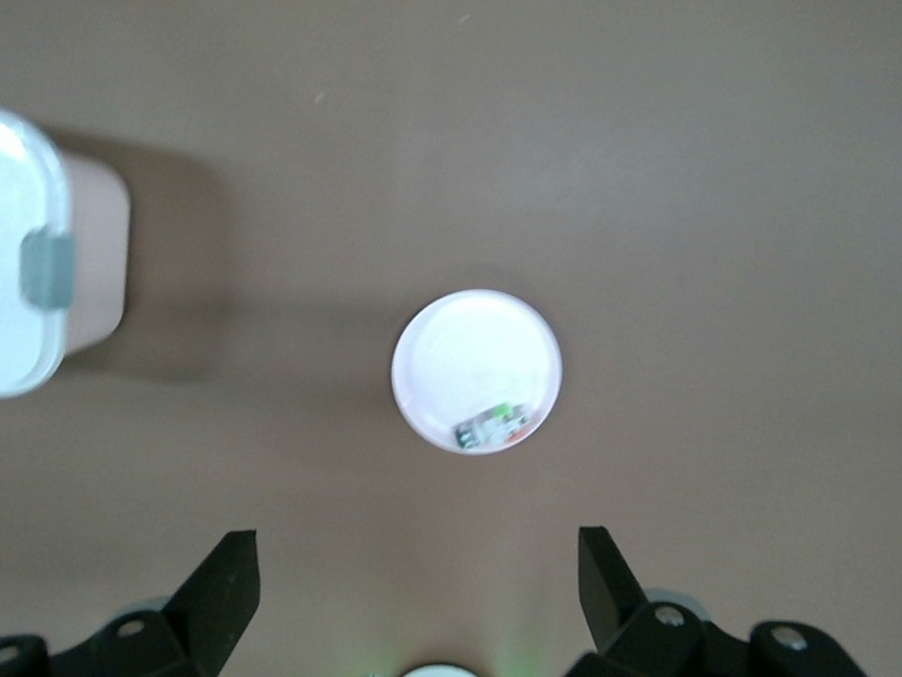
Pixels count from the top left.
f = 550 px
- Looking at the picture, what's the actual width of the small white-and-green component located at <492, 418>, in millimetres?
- Approximately 41 millimetres
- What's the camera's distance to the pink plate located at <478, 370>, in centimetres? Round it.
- Approximately 61 centimetres
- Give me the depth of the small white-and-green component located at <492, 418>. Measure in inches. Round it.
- Approximately 24 inches
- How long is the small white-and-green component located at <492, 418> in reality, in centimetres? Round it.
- Approximately 8 centimetres
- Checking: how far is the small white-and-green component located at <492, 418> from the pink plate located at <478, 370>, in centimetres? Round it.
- Approximately 6 centimetres
